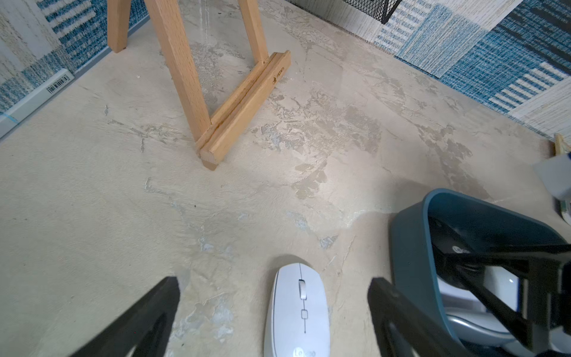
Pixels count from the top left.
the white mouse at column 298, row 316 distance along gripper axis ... 4.2 cm.
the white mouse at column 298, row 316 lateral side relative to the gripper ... Right.
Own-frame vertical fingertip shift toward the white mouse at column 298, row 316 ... Down.
